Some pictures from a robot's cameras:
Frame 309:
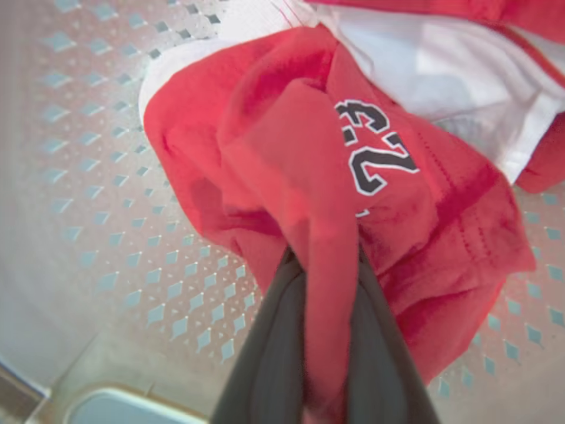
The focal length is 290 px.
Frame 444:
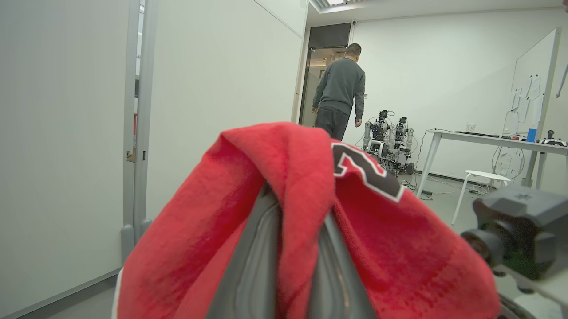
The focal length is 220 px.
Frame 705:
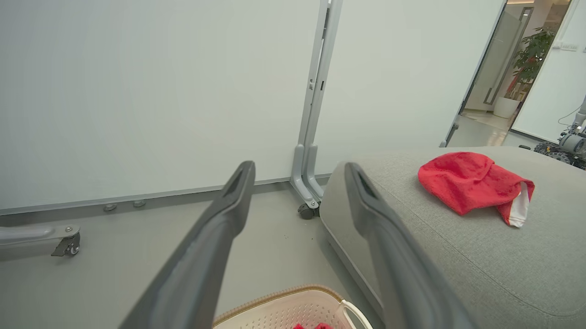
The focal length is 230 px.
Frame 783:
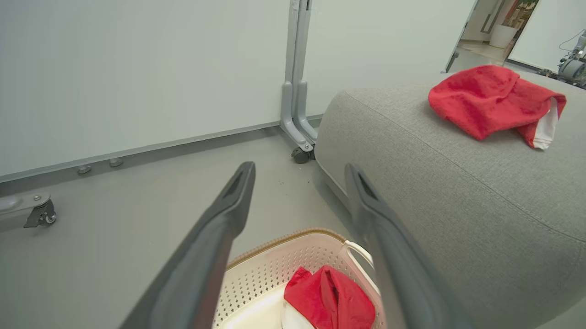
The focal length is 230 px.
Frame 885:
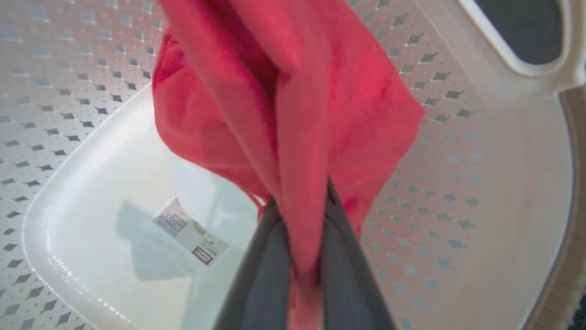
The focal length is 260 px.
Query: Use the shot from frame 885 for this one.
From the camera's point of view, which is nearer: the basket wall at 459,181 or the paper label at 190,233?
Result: The basket wall
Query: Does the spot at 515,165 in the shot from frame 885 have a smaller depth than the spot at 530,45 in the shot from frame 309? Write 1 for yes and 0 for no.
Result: 0
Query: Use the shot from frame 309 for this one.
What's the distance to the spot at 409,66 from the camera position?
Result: 13.6 cm
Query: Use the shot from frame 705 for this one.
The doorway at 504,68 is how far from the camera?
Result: 359.9 cm
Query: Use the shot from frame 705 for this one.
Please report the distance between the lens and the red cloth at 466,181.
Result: 43.0 cm
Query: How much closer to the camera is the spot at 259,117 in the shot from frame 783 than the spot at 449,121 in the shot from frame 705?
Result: 46.5 cm
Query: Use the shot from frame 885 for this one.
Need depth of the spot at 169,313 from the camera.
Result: 20.4 cm
